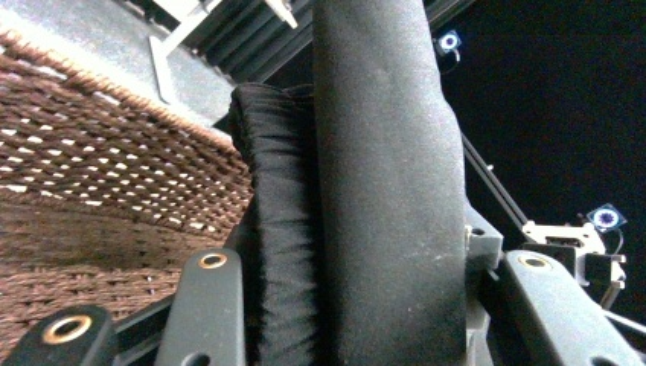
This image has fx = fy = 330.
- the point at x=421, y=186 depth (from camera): 7.0 cm
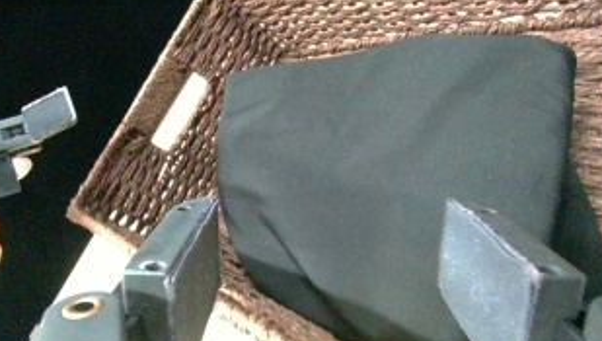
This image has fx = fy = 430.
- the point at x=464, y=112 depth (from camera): 22.7 cm
